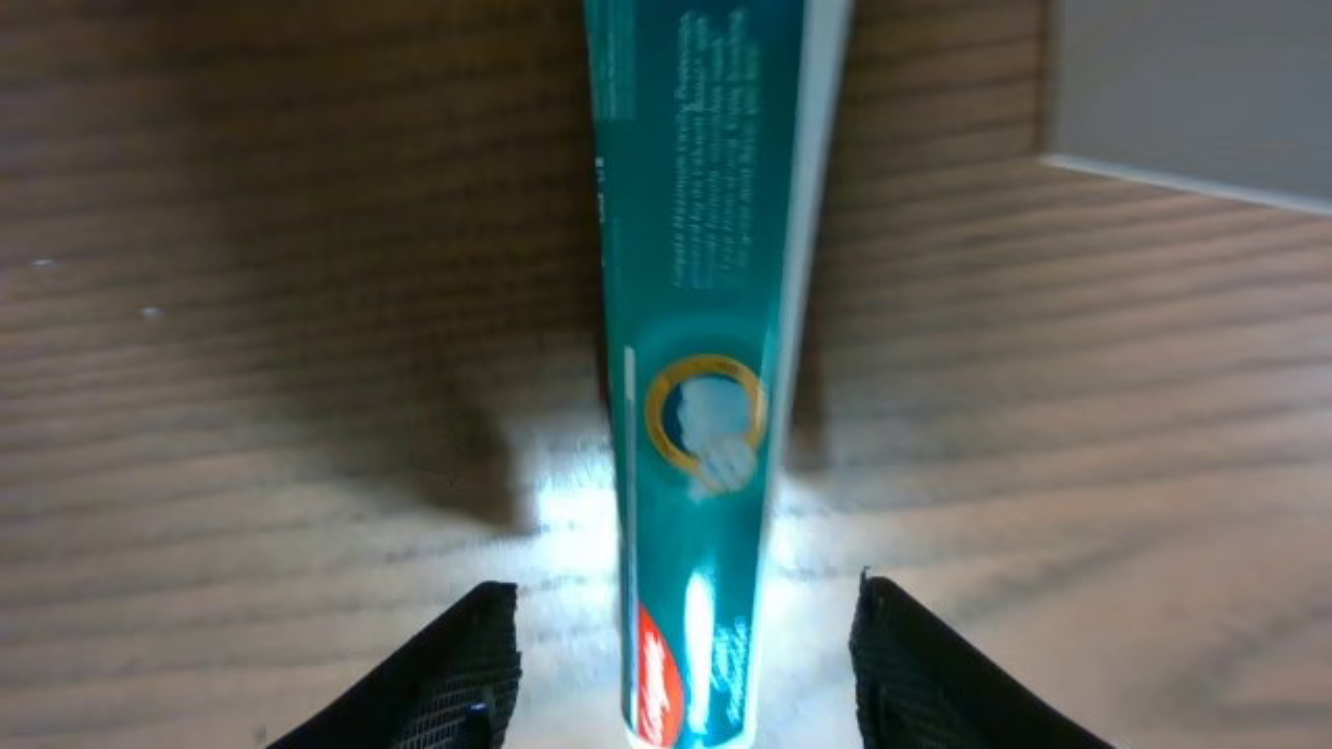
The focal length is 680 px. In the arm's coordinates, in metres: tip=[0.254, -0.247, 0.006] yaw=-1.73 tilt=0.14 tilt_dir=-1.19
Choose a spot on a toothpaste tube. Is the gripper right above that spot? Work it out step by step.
Toothpaste tube: pixel (714, 69)
Spot straight below the gripper: (664, 614)
Gap right in the picture ≈ 0.004 m
Gap up in the picture ≈ 0.071 m
Picture right, in the arm's axes = (cos(yaw), sin(yaw)) = (cos(-1.73), sin(-1.73)) = (-0.159, -0.987)
Picture up, in the arm's axes = (-sin(yaw), cos(yaw)) = (0.987, -0.159)
Move = gap right × picture right + gap up × picture up = 0.004 × (-0.159, -0.987) + 0.071 × (0.987, -0.159) = (0.069, -0.015) m
New position = tip + move = (0.254, -0.247) + (0.069, -0.015) = (0.323, -0.262) m
Length of the move = √(0.069² + (-0.015)²) = 0.071 m
Lined up (within 0.02 m)? 0.071 ≥ 0.02, so no
